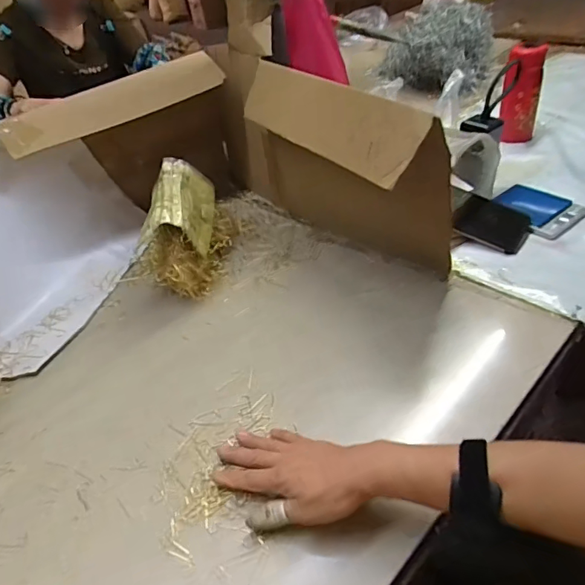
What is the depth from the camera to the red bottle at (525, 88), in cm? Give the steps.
Opposite edges: (529, 44), (512, 143)
Real size across the line of sight ≈ 19.8 cm
Size in pixels = sqrt((529 - 512)^2 + (143 - 44)^2) = 100 px
Focal length ≈ 480 px
Depth = focal length * real size / size in pixels = 480 * 19.8 / 100 = 95.0 cm
